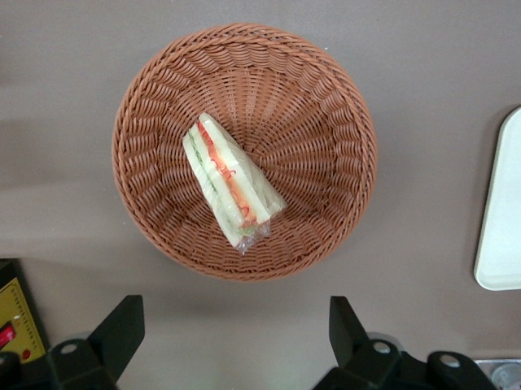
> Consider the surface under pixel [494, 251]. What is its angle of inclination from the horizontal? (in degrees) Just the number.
1
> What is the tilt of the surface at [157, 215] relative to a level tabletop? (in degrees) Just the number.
62
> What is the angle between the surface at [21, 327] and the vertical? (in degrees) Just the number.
2
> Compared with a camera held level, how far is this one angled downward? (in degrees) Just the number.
69
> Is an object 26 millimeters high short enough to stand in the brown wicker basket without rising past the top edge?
yes
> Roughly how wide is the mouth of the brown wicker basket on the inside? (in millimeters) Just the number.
273
